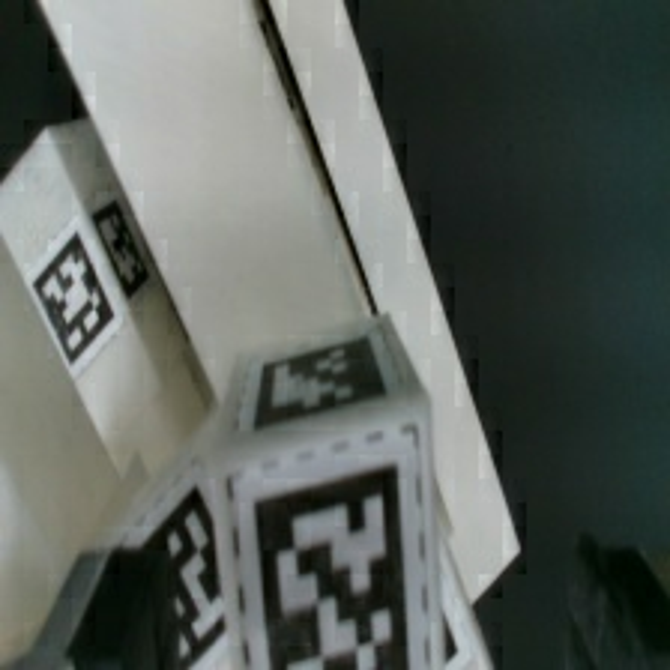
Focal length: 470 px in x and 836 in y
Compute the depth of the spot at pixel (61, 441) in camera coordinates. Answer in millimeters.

115 mm from the camera.

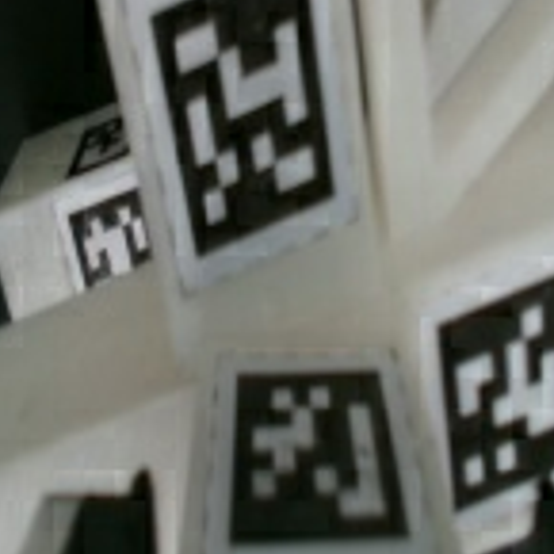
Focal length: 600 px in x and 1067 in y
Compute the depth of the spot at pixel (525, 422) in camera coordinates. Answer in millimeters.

93 mm from the camera.

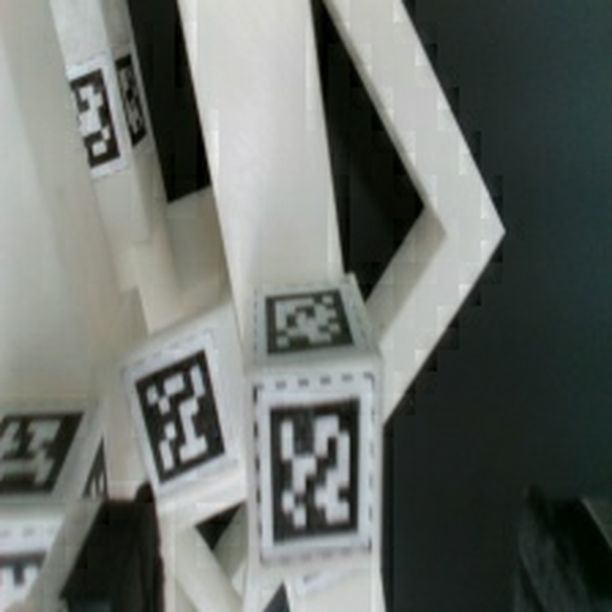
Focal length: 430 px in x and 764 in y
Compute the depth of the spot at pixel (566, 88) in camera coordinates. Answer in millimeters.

207 mm from the camera.

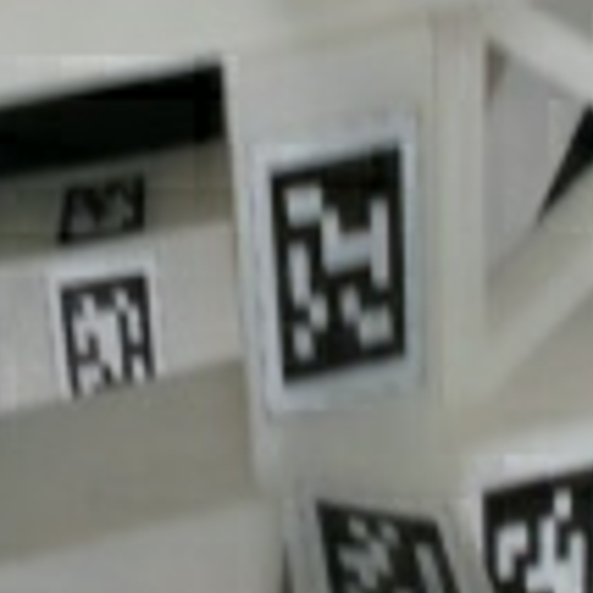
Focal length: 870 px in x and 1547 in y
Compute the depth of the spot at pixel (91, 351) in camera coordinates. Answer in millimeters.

206 mm from the camera.

